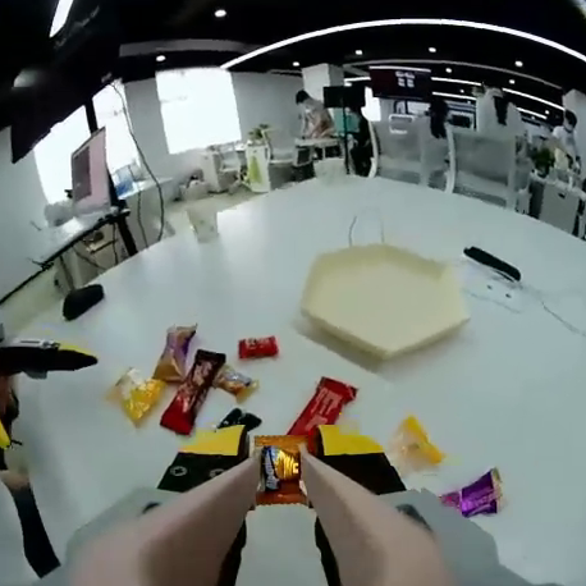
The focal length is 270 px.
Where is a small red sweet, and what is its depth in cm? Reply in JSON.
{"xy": [257, 347], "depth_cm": 27.8}
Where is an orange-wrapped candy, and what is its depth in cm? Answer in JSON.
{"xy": [278, 468], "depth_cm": 10.4}
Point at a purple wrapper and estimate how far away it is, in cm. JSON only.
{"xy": [472, 493], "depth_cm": 12.3}
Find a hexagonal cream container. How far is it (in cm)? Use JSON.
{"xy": [385, 298], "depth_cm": 32.7}
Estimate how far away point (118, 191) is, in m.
1.832
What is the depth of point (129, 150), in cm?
344.9
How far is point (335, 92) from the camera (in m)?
2.839
